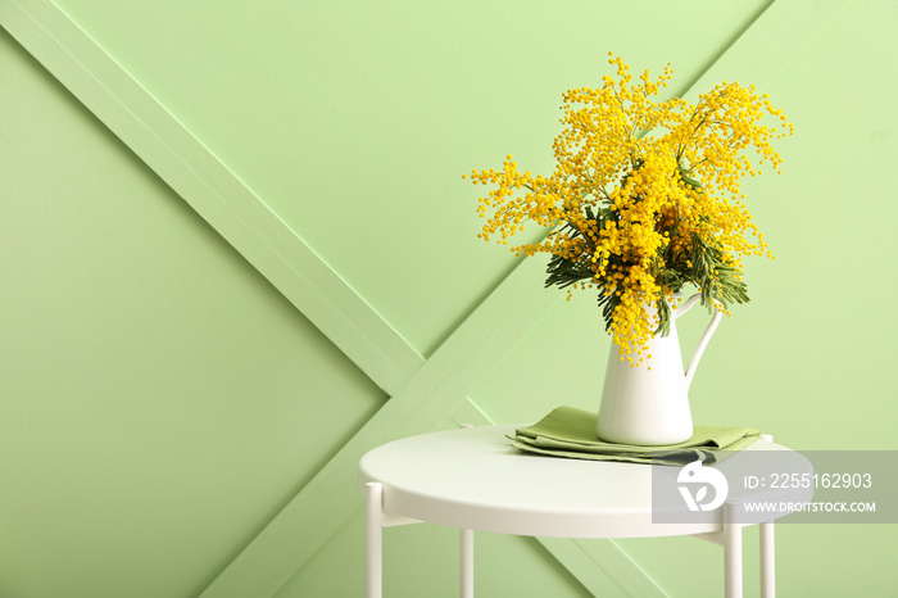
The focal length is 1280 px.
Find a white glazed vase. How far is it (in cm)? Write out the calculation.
Location: (652, 389)
Edge pixels: (620, 443), (699, 295)
Size in pixels = sqrt((699 - 620)^2 + (443 - 295)^2) = 168 px
Physical size ≈ 17.3 cm
Distance = focal length * physical size / size in pixels = 1280 * 17.3 / 168 = 131.8 cm
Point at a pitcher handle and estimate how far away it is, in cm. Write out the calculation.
Location: (704, 335)
Edge pixels: (688, 390), (701, 294)
Size in pixels = sqrt((701 - 688)^2 + (390 - 294)^2) = 97 px
Physical size ≈ 10.1 cm
Distance = focal length * physical size / size in pixels = 1280 * 10.1 / 97 = 133.3 cm
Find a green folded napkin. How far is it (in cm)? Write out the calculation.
Location: (588, 443)
Edge pixels: (508, 438), (757, 438)
Size in pixels = 757 - 508 = 249 px
Physical size ≈ 26.1 cm
Distance = focal length * physical size / size in pixels = 1280 * 26.1 / 249 = 134.2 cm
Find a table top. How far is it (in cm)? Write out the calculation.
Location: (517, 488)
Edge pixels: (359, 469), (767, 519)
Size in pixels = sqrt((767 - 359)^2 + (519 - 469)^2) = 411 px
Physical size ≈ 38.6 cm
Distance = focal length * physical size / size in pixels = 1280 * 38.6 / 411 = 120.2 cm
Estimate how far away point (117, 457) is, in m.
1.70
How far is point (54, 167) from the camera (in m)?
1.70
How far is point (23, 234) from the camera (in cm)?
169.8
